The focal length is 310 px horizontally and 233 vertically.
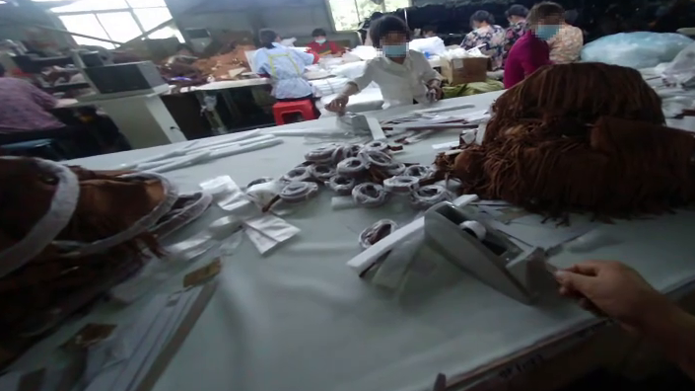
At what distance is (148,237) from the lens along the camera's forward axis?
75.7 centimetres

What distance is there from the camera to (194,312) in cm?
61.0

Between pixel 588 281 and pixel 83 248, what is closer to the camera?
pixel 588 281

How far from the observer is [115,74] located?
211.2 cm

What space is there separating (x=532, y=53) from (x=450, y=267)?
6.270 feet

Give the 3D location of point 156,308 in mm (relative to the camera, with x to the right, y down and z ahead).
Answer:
(-305, 237, 646)

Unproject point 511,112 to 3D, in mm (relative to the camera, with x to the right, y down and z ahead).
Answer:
(396, -261, 654)

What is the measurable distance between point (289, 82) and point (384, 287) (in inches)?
117.51

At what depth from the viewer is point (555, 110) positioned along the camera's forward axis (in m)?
0.555

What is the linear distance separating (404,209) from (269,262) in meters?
0.304

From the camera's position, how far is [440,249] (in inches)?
22.26

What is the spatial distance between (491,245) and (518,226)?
6.41 inches

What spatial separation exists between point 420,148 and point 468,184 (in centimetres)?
31.3

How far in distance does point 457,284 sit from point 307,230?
0.349 m

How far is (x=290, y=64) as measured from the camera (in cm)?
267.1

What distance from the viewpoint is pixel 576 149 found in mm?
497

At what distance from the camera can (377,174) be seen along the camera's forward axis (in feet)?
2.635

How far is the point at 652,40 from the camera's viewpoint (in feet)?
6.964

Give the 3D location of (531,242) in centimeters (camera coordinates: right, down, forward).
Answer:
(33.5, 11.7, 54.0)
